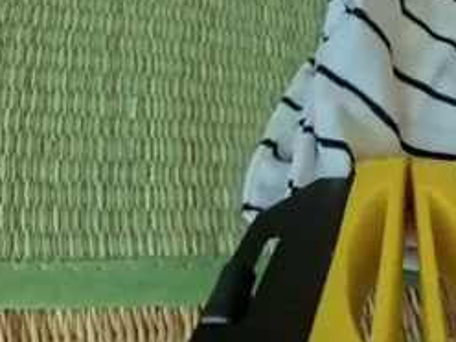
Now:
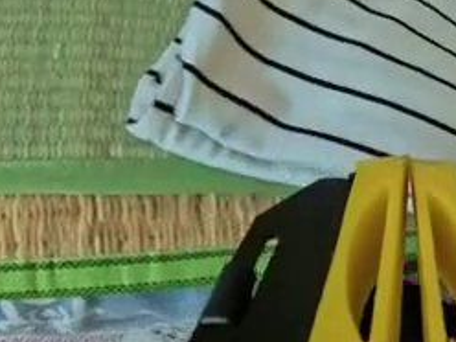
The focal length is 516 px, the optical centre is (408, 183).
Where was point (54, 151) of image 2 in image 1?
[142, 247]
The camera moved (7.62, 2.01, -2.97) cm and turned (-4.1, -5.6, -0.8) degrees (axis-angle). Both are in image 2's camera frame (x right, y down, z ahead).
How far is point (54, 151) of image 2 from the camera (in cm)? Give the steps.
Match in image 1: (142, 247)
Lens distortion: too large to triangulate
Depth: about 17.7 cm
